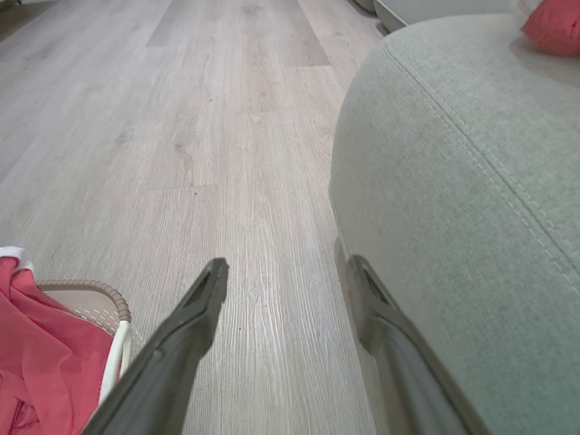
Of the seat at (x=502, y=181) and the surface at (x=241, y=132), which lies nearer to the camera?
Should be the seat at (x=502, y=181).
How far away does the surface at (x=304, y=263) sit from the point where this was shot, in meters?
Close to 0.545 m.
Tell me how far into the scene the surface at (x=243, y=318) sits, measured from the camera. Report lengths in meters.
I'd say 0.480 m.
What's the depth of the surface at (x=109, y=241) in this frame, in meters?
The depth is 0.587 m.
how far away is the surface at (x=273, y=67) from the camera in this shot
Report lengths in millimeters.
1129 mm.
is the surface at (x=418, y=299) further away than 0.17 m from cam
Yes.
